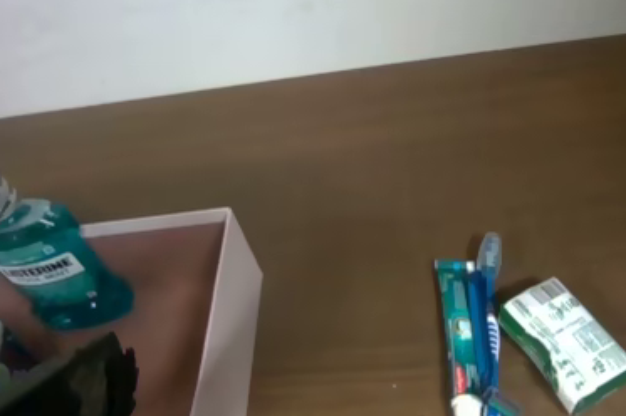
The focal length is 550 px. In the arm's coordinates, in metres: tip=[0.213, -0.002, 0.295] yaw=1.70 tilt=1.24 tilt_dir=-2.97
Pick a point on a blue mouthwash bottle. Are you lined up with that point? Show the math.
Blue mouthwash bottle: at (19, 237)
Where the gripper would land, going straight down: below the image
Error right in the image: about -0.282 m
Error up in the image: about 0.192 m
Image right, in the arm's axes = (cos(yaw), sin(yaw)) = (cos(1.70), sin(1.70)) = (-0.129, 0.992)
Image up, in the arm's axes = (-sin(yaw), cos(yaw)) = (-0.992, -0.129)
Move = error right * image right + error up * image up = -0.282 * (-0.129, 0.992) + 0.192 * (-0.992, -0.129) = (-0.154, -0.305) m
Target = tip + move = (0.213, -0.002) + (-0.154, -0.305) = (0.059, -0.307) m
Length of the move = sqrt((-0.154)^2 + (-0.305)^2) = 0.342 m
Lined up (within 0.02 m)? 0.342 >= 0.02, so no
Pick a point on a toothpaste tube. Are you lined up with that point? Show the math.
Toothpaste tube: at (452, 270)
Where the gripper would land, going straight down: below the image
Error right in the image: about 0.022 m
Error up in the image: about 0.224 m
Image right, in the arm's axes = (cos(yaw), sin(yaw)) = (cos(1.70), sin(1.70)) = (-0.129, 0.992)
Image up, in the arm's axes = (-sin(yaw), cos(yaw)) = (-0.992, -0.129)
Move = error right * image right + error up * image up = 0.022 * (-0.129, 0.992) + 0.224 * (-0.992, -0.129) = (-0.225, -0.007) m
Target = tip + move = (0.213, -0.002) + (-0.225, -0.007) = (-0.012, -0.009) m
Length of the move = sqrt((-0.225)^2 + (-0.007)^2) = 0.225 m
Lined up (within 0.02 m)? 0.225 >= 0.02, so no
